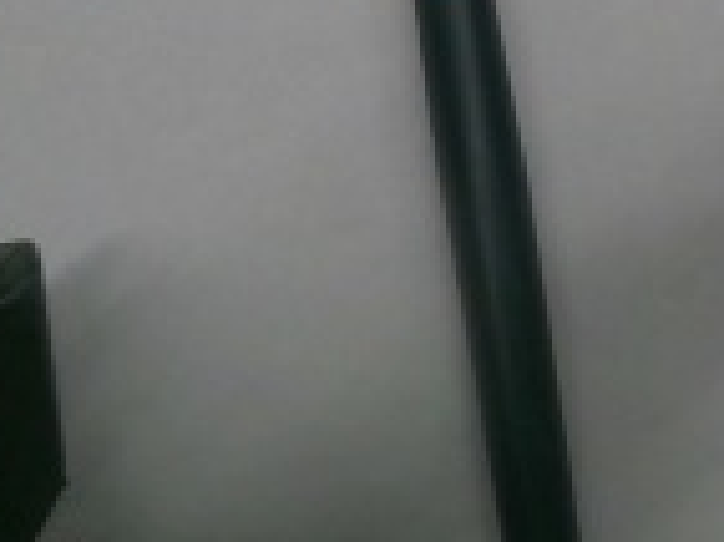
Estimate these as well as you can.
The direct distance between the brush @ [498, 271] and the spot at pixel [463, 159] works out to 1.1 cm.
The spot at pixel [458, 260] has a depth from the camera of 10.6 cm.
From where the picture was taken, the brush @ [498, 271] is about 10.4 cm away.
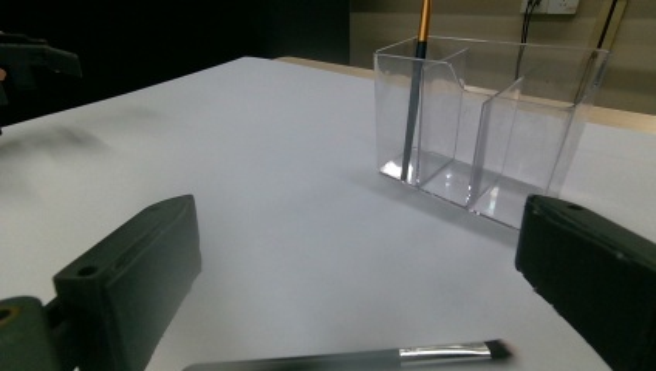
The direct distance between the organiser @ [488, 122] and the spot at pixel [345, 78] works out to 35.0 cm.
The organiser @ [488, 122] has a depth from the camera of 19.6 cm.
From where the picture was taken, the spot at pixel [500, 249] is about 20.2 cm away.
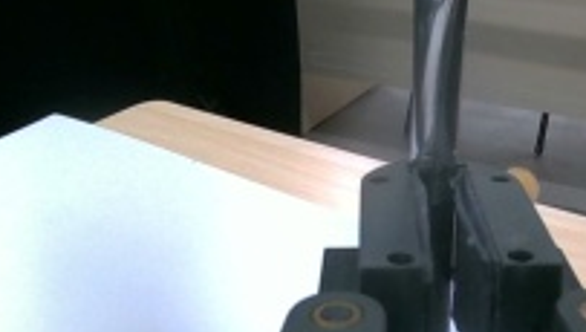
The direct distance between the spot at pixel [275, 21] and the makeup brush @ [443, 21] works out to 129.6 cm.
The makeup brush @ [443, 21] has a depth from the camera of 8.4 cm.
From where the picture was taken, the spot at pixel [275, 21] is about 134.7 cm away.
